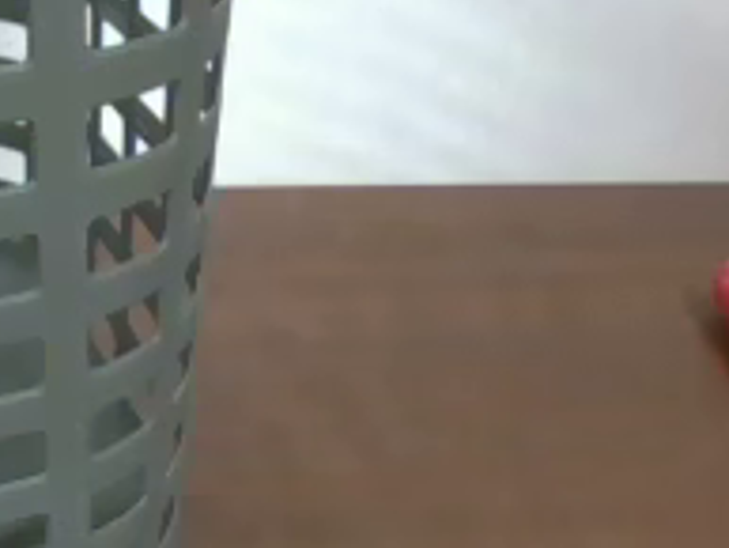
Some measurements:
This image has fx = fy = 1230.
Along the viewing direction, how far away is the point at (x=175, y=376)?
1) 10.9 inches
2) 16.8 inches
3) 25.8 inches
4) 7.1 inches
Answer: 1
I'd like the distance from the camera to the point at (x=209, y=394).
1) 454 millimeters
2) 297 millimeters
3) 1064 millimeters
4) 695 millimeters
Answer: 1
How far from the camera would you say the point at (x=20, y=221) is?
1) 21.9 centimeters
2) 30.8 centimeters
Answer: 1
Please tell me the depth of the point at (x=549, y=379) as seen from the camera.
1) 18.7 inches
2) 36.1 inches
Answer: 1
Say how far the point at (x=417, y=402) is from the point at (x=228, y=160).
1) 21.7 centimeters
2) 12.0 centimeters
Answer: 1
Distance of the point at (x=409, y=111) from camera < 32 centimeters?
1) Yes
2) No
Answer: 2
